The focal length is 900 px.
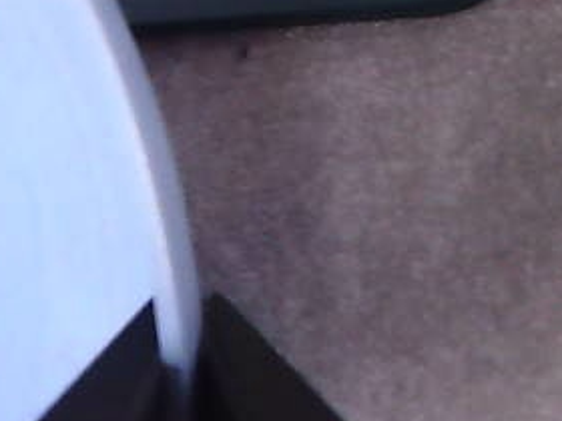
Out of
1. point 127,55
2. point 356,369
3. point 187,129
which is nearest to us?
point 127,55

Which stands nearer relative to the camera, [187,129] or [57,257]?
[57,257]

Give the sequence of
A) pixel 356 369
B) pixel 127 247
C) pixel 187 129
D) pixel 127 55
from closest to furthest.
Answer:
pixel 127 55
pixel 127 247
pixel 356 369
pixel 187 129

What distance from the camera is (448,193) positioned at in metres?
0.236

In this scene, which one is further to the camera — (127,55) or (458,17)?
(458,17)

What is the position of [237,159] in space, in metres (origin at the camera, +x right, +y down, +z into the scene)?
(-0.012, -0.015, 0.265)

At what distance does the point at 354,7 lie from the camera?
0.250 meters

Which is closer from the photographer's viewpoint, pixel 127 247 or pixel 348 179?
pixel 127 247

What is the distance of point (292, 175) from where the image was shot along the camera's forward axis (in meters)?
0.256

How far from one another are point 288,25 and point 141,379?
0.183 m

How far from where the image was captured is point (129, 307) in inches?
5.16

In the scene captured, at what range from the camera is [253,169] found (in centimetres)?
26.2

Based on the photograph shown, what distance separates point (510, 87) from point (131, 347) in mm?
156

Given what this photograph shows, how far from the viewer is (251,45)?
0.270m

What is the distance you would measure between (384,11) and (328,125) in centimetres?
3.5

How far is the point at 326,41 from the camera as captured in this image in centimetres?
26.0

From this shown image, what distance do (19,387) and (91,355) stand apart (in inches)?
0.91

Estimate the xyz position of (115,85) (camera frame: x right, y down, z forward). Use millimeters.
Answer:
(-18, -13, 95)

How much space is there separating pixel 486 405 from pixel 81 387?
5.75 inches

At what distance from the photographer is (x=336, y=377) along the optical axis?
0.240 metres

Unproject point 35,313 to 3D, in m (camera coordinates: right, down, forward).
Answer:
(-0.041, 0.017, 0.150)

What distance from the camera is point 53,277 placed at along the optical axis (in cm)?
14.5

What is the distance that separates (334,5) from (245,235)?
70 mm
